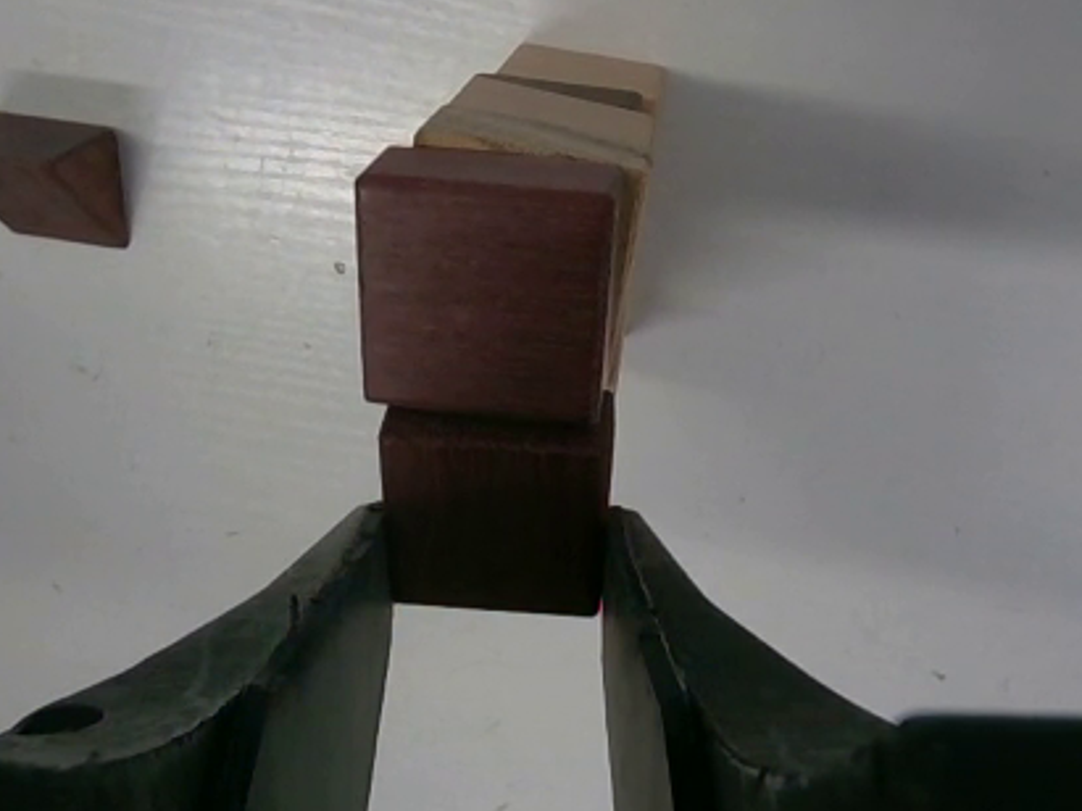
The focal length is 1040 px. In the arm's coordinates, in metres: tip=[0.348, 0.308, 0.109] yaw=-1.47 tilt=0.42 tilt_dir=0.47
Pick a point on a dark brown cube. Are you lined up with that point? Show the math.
Dark brown cube: pixel (493, 501)
Going straight down, the gripper lands at: (497, 534)
Offset right in the image ≈ 0.001 m
Offset up in the image ≈ 0.012 m
Image right, in the arm's axes = (cos(yaw), sin(yaw)) = (cos(-1.47), sin(-1.47)) = (0.101, -0.995)
Image up, in the arm's axes = (-sin(yaw), cos(yaw)) = (0.995, 0.101)
Move = offset right * image right + offset up * image up = 0.001 * (0.101, -0.995) + 0.012 * (0.995, 0.101) = (0.012, 0.000) m
New position = tip + move = (0.348, 0.308) + (0.012, 0.000) = (0.360, 0.308) m
Length of the move = sqrt(0.012^2 + 0.000^2) = 0.012 m
Lined up (within 0.02 m)? 0.012 < 0.02, so yes
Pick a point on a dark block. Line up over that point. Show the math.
Dark block: pixel (48, 175)
Going straight down, the gripper lands at: (497, 534)
Offset right in the image ≈ -0.106 m
Offset up in the image ≈ 0.030 m
Image right, in the arm's axes = (cos(yaw), sin(yaw)) = (cos(-1.47), sin(-1.47)) = (0.101, -0.995)
Image up, in the arm's axes = (-sin(yaw), cos(yaw)) = (0.995, 0.101)
Move = offset right * image right + offset up * image up = -0.106 * (0.101, -0.995) + 0.030 * (0.995, 0.101) = (0.019, 0.108) m
New position = tip + move = (0.348, 0.308) + (0.019, 0.108) = (0.367, 0.416) m
Length of the move = sqrt(0.019^2 + 0.108^2) = 0.110 m
Lined up to begin with (within 0.02 m)? 0.110 >= 0.02, so no
